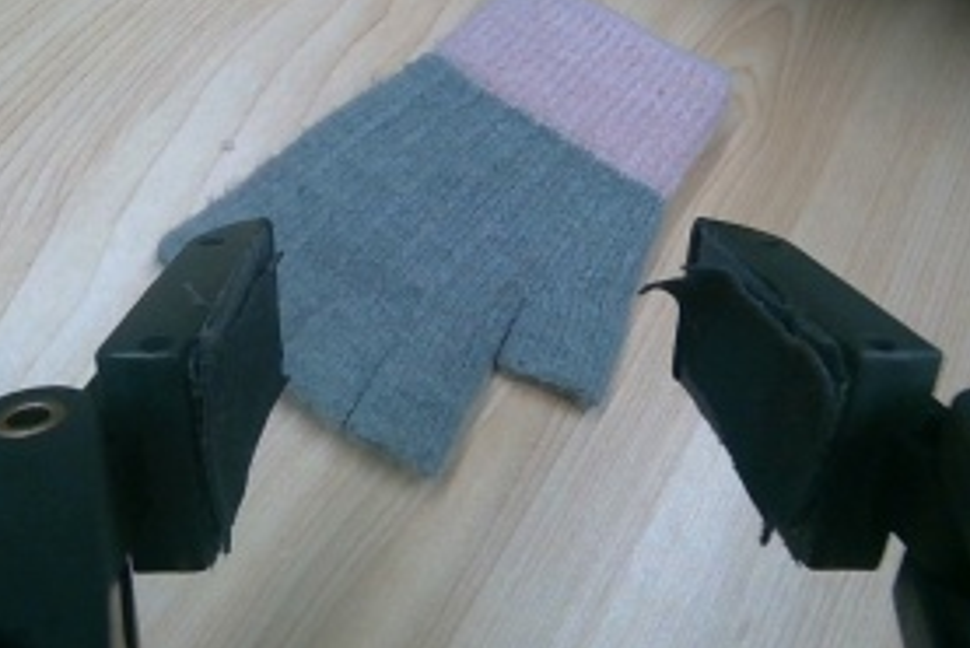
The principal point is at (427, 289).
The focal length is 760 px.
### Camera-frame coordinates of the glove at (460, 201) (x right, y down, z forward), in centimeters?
(0.9, -2.4, 20.5)

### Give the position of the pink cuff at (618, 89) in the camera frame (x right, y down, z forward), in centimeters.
(5.6, -5.9, 22.3)

